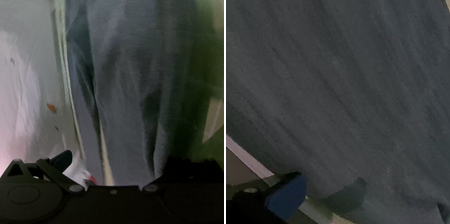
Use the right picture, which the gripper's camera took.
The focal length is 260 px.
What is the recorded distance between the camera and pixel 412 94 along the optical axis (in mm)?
254

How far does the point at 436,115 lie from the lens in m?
0.295

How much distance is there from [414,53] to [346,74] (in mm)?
88

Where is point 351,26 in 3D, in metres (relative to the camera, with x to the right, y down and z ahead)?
(0.008, -0.062, 0.183)

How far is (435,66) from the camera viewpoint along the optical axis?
0.270 m

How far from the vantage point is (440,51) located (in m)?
0.271

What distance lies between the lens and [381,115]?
0.229 meters

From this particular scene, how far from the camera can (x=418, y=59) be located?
24.7cm

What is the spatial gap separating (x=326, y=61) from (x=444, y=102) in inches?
7.40

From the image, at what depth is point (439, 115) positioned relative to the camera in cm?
29.9

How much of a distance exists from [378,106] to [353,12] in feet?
0.274

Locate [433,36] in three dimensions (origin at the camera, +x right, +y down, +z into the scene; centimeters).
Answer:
(9.8, -8.0, 25.5)

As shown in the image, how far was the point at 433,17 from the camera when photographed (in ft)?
0.815

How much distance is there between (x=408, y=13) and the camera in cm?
22.3

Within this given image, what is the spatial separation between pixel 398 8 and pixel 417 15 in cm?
3.1

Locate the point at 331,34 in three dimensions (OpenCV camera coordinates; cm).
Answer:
(-0.6, -5.3, 17.4)
